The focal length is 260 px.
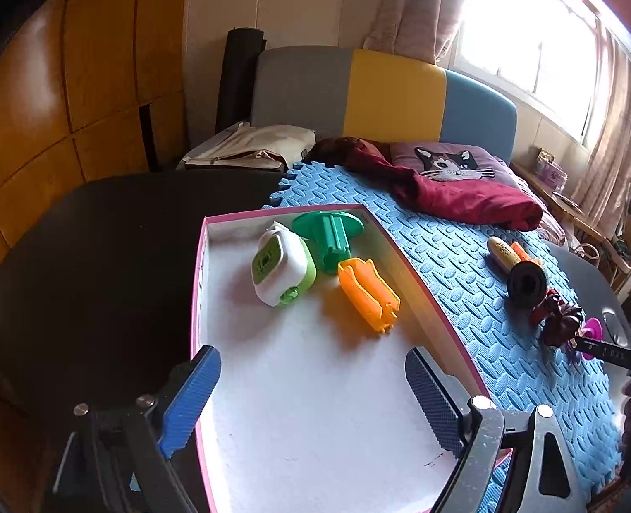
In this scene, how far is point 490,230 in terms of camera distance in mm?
372

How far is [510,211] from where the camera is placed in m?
0.350

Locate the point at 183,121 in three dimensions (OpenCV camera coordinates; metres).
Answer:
(-0.709, -0.757, 1.113)

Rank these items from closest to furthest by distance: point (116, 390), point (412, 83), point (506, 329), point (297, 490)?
point (297, 490)
point (116, 390)
point (506, 329)
point (412, 83)

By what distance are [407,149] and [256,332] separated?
0.822 m

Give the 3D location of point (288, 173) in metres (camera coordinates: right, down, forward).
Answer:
(-0.047, -0.145, 0.428)

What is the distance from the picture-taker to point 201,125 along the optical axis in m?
1.186

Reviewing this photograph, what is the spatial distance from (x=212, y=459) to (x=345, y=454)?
0.085 meters

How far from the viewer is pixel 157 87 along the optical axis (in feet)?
2.703

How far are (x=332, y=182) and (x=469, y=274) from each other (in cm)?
25.9

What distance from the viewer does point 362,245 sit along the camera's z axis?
28.0cm

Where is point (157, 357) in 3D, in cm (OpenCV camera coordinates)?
(-13.2, 8.1, 17.0)

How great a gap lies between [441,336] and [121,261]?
14.36 inches

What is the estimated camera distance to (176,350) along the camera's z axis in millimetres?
177

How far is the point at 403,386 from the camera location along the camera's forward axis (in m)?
0.164

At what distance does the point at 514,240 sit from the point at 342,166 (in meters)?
0.363

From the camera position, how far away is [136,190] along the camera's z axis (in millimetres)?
413

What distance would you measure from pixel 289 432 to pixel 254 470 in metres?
0.035

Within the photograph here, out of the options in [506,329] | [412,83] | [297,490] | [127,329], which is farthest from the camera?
[412,83]

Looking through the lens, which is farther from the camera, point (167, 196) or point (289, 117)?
point (289, 117)

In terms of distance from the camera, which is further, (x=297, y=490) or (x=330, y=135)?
(x=330, y=135)

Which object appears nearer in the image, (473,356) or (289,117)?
(473,356)

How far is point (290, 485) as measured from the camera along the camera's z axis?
0.106m
